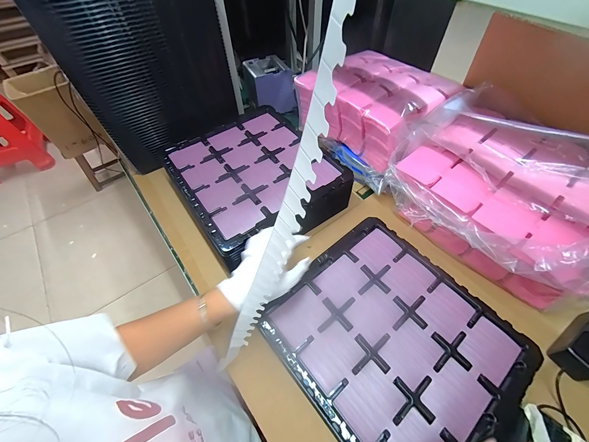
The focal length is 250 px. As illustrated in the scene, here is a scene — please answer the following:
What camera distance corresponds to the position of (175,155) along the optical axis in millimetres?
644

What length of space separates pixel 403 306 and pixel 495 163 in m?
0.326

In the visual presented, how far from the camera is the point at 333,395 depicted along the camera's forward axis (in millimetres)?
390

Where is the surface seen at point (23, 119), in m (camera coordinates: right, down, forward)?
(-1.815, -0.678, 1.693)

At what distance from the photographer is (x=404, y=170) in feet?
1.657

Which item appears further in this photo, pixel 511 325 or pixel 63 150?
pixel 63 150

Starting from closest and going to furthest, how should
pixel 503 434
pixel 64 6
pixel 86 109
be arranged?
1. pixel 503 434
2. pixel 64 6
3. pixel 86 109

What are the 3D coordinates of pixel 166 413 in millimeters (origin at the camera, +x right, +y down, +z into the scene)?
(-135, 204, 268)

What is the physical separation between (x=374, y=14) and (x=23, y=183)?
2198 millimetres

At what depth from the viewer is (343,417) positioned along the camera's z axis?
1.216ft

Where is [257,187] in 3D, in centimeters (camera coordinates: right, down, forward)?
(-8.2, -7.5, 56.5)

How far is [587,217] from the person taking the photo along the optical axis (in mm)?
375

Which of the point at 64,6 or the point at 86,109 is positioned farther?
the point at 86,109

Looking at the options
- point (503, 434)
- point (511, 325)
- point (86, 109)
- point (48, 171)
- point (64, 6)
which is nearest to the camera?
point (503, 434)

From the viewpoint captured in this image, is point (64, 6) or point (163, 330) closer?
point (163, 330)

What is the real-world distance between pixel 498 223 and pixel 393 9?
0.682 m

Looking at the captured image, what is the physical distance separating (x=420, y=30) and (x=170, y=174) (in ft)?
3.037

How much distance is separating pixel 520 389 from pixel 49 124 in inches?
80.16

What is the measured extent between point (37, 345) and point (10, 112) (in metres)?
2.299

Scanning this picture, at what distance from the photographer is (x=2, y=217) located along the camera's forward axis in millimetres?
1499

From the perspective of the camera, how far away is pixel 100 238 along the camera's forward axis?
1534mm

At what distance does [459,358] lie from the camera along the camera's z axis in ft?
1.366

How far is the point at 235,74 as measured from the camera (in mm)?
748
